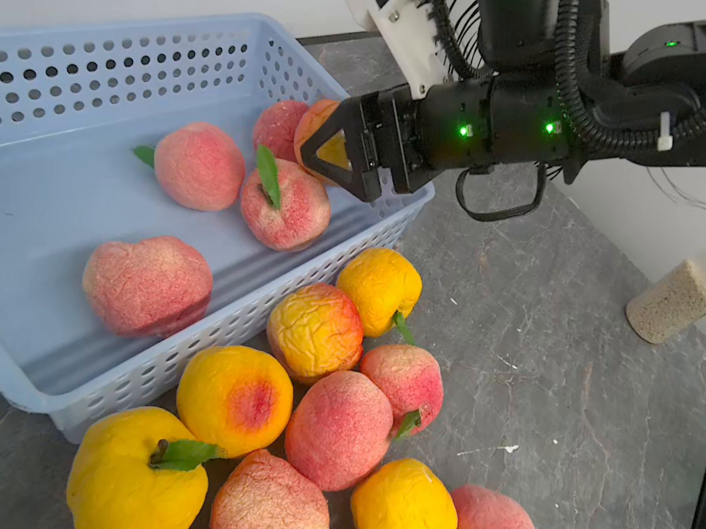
Suppose wrapping paper unrolled sideways across the frame reached the orange-pink peach at (270, 506) first and the red peach at (145, 283) second. Which edge, right or left, did it start at? Right
If the robot exchanged the positions of the red peach at (145, 283) and the orange-pink peach at (270, 506), would the red peach at (145, 283) appear on the right or left of the orange-pink peach at (270, 506)? Right
To move the pink peach at (199, 161) toward the middle of the image, do I slide it left or right? Right
Taking x to grow rightward, would the offset dx = x_object - x_centre for the pink peach at (199, 161) be positive or negative? Negative
